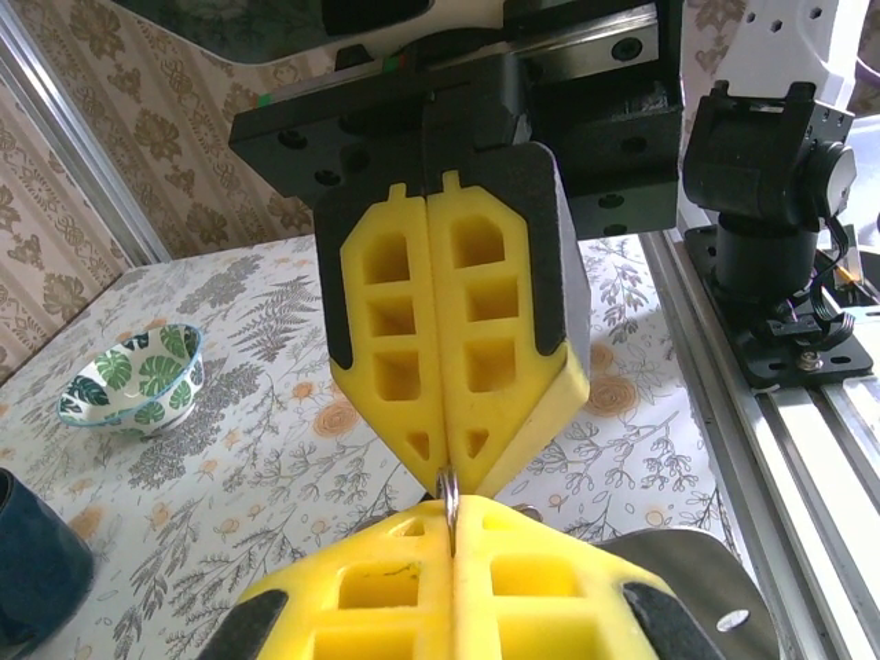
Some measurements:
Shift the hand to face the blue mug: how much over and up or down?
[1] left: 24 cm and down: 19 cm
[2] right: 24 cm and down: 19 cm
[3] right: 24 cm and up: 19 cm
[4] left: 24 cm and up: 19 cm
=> 1
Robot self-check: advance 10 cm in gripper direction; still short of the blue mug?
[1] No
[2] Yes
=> 2
